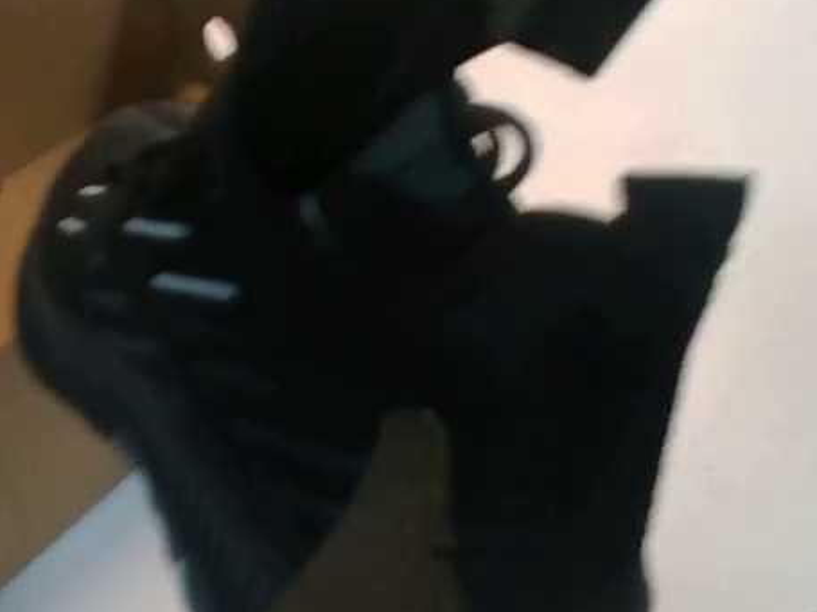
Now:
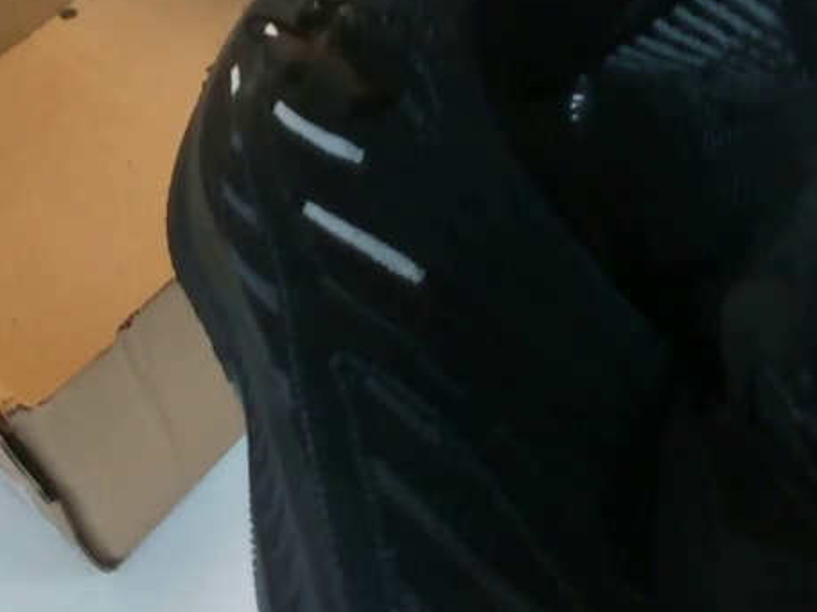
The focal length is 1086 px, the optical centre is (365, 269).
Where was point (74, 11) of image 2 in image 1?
[0, 189]
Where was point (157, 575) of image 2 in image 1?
out of view
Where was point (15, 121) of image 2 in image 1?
out of view
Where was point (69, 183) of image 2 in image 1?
out of view
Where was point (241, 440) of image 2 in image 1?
[85, 518]
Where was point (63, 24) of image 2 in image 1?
out of view
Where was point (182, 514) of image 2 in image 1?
[28, 576]
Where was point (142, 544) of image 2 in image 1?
out of view
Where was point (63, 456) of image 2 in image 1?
out of view
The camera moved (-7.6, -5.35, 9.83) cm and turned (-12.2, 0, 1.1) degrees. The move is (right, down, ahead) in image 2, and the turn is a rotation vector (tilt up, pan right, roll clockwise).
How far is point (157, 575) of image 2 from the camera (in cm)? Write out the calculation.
Same point in image 1: out of view, so can't triangulate
Depth by eye ~ 37.0 cm
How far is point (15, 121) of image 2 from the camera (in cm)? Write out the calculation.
Same point in image 1: out of view, so can't triangulate
Depth by eye ~ 47.0 cm
